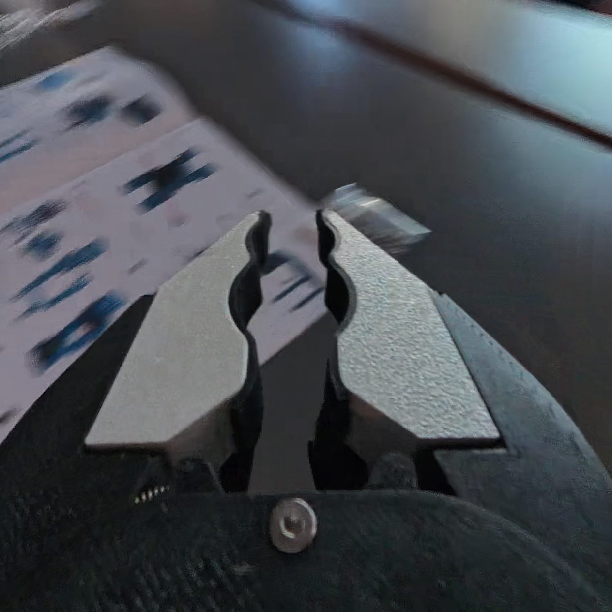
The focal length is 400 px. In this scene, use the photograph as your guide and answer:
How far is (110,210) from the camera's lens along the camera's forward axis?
25.8 cm

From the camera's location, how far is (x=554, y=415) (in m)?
0.072

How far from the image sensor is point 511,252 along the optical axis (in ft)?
0.721

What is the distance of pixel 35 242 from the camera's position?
9.75 inches

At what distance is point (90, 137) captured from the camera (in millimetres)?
288

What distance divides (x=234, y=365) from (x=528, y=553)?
0.169 feet

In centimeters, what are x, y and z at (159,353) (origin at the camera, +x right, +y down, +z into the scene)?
(-3.0, 0.9, 8.1)

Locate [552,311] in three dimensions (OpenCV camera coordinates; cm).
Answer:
(12.1, 0.1, 20.0)

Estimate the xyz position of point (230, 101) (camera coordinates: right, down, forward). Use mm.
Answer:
(-66, -179, 320)

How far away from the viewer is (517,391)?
0.246 ft

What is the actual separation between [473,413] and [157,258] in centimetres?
20.8

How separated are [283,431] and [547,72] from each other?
34.9 cm

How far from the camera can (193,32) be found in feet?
1.314

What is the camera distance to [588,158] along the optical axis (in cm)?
25.3

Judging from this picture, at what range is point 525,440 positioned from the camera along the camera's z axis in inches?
2.68
